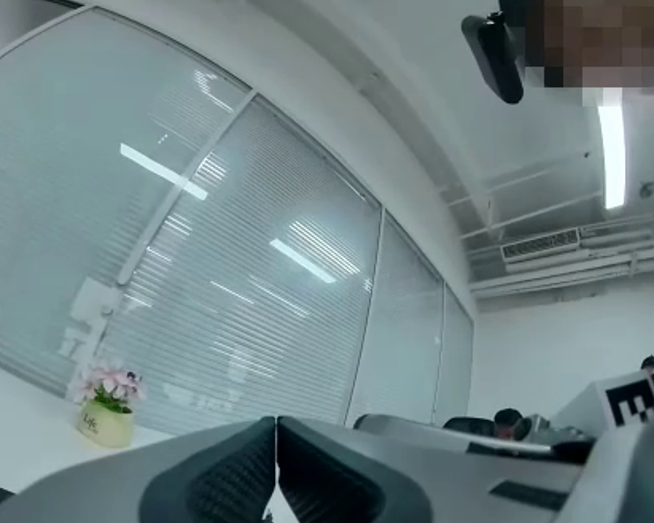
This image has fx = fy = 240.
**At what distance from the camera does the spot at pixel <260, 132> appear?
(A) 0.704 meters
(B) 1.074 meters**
(B)

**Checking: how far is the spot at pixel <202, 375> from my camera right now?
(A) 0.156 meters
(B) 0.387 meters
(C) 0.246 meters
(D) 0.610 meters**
(D)

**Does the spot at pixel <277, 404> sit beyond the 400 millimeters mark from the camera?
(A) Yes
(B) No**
(A)

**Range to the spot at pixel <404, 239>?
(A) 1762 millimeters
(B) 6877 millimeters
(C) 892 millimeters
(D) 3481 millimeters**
(A)

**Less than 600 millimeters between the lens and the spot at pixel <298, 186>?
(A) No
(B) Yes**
(A)

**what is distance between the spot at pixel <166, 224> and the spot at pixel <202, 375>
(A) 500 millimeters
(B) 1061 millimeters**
(A)

